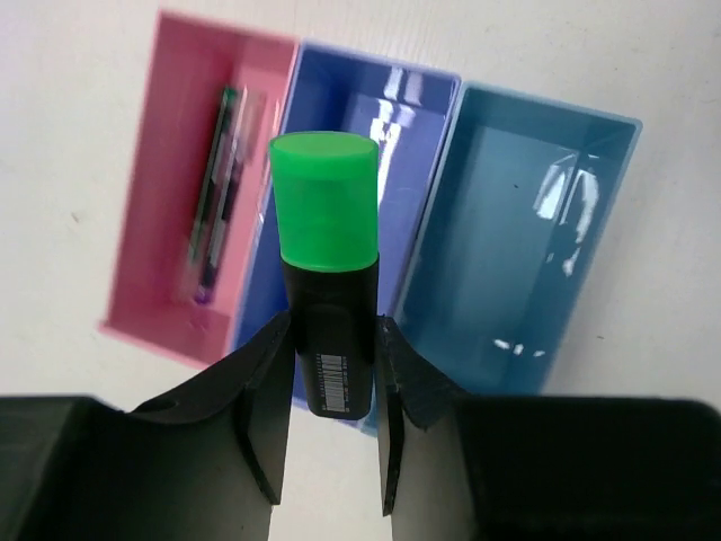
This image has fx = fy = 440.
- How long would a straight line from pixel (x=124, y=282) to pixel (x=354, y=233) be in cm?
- Around 18.2 cm.
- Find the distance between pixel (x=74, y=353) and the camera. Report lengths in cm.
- Around 33.1 cm.
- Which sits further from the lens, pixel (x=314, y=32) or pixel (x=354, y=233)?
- Pixel (x=314, y=32).
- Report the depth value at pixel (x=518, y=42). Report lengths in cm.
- Around 24.5 cm.
